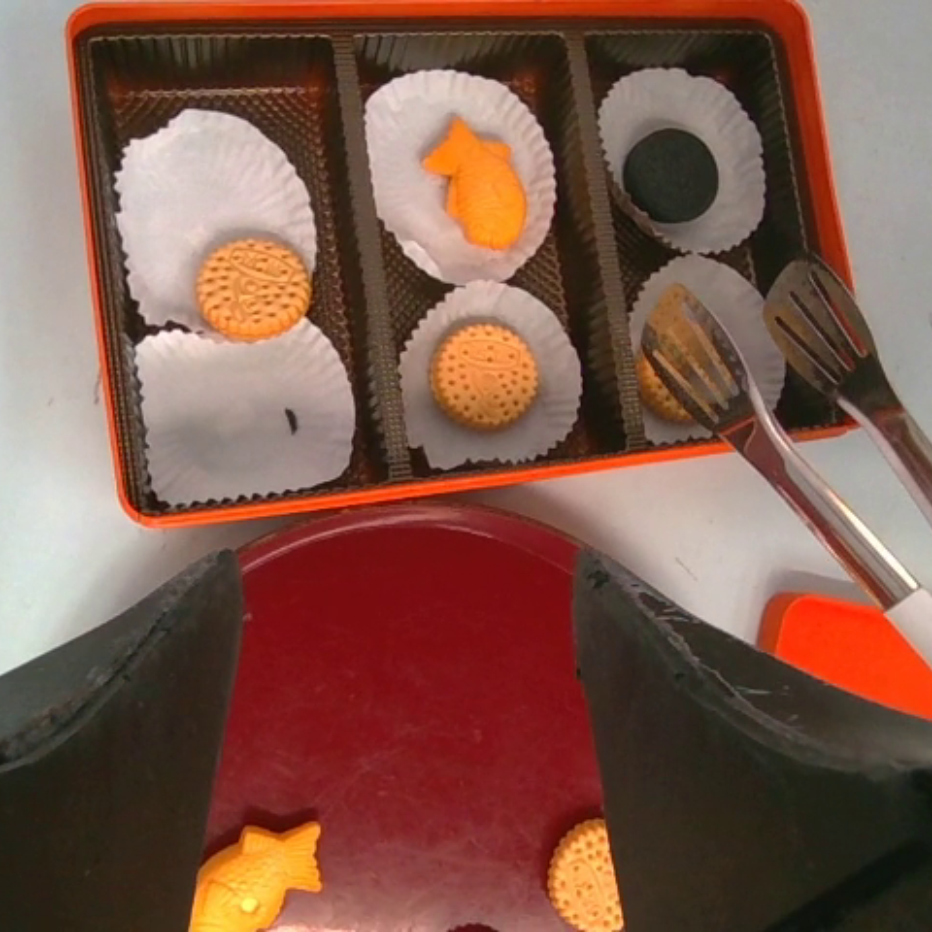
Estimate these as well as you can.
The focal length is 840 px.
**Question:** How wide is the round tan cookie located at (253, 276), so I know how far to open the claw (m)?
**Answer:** Approx. 0.05 meters

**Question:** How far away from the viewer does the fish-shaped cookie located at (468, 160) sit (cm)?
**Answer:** Approx. 38 centimeters

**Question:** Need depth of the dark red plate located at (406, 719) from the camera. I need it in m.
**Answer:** Approx. 0.37 meters

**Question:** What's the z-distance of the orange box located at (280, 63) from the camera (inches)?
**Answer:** Approx. 14 inches

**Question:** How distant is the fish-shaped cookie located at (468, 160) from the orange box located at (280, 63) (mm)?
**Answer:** Approx. 92 millimeters

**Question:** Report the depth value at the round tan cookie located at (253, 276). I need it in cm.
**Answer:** Approx. 35 centimeters

